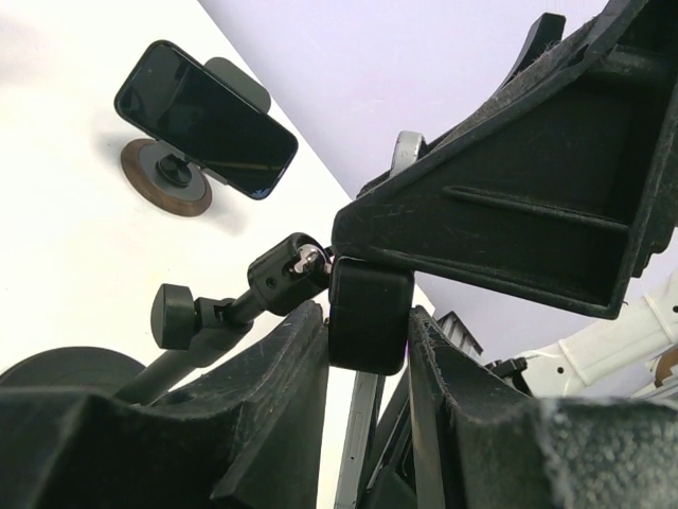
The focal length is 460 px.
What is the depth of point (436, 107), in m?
0.750
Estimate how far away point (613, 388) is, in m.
0.769
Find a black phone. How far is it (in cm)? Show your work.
Pixel: (175, 100)
Edge pixels: (185, 155), (230, 88)
Span in the image = sqrt((230 - 185)^2 + (155 - 88)^2) = 81 px
Physical span: about 7.1 cm
Distance = focal length * physical span / span in the image = 460 * 7.1 / 81 = 40.3 cm
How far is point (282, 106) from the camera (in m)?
0.829
